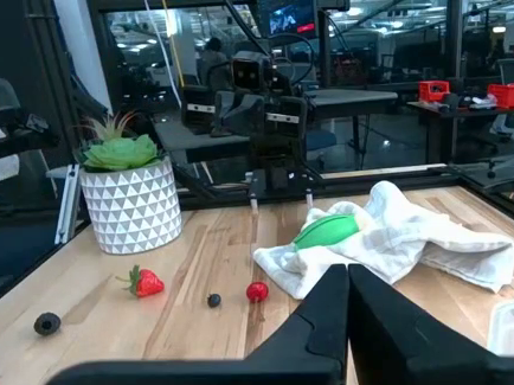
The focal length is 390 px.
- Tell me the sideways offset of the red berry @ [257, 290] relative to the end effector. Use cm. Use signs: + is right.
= -7
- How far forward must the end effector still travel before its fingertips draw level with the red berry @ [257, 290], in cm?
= 28
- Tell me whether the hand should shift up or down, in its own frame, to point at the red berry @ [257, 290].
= down
